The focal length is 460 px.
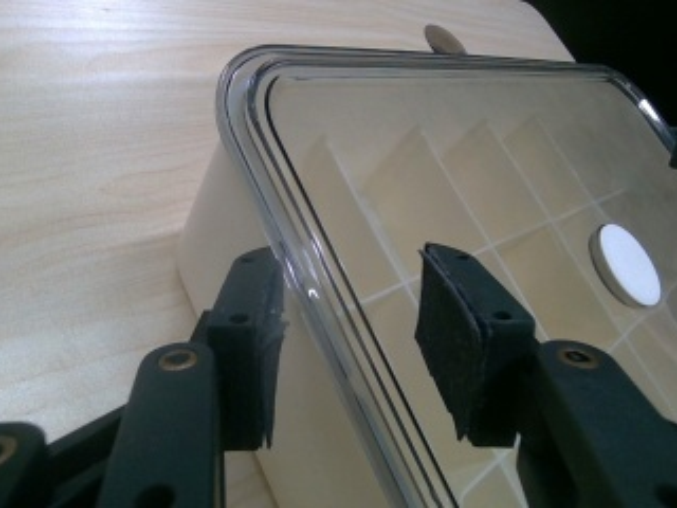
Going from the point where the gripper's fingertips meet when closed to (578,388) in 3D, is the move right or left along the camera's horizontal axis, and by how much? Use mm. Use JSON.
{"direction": "right", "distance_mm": 30}

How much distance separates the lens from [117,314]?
0.505 ft

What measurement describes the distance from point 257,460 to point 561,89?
24.3cm

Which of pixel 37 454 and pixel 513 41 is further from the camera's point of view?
pixel 513 41

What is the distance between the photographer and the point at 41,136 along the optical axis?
0.17 meters

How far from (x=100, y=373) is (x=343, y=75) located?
124 mm

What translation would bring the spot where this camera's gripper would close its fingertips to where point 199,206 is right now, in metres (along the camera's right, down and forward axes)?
(-0.044, -0.022, 0.024)

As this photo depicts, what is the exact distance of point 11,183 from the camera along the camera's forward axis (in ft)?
0.50

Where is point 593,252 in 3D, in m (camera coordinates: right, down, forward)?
(0.102, 0.000, 0.192)

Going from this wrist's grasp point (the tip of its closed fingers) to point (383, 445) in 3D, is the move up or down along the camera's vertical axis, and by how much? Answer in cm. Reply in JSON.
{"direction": "down", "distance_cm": 2.7}

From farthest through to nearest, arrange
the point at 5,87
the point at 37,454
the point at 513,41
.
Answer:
1. the point at 513,41
2. the point at 5,87
3. the point at 37,454

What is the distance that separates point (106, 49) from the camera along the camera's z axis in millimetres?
200

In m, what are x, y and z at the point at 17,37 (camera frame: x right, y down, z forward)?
(-0.132, -0.090, 0.179)

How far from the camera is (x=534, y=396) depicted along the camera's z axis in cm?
7.0

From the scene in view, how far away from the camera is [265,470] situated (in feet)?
0.47

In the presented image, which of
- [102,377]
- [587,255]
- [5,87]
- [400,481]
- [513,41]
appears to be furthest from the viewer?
[513,41]

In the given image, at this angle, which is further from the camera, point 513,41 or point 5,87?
point 513,41

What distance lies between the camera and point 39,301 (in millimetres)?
143

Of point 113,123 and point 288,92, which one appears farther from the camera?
point 113,123

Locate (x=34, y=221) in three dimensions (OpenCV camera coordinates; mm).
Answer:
(-106, -11, 152)

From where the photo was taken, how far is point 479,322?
75 mm

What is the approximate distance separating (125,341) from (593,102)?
0.912 ft

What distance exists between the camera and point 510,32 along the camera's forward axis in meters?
0.48

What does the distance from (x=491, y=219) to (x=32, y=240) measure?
0.591 feet

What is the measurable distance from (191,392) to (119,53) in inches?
7.74

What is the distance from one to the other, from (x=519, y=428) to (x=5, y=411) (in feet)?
0.45

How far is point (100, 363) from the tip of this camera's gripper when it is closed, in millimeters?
90
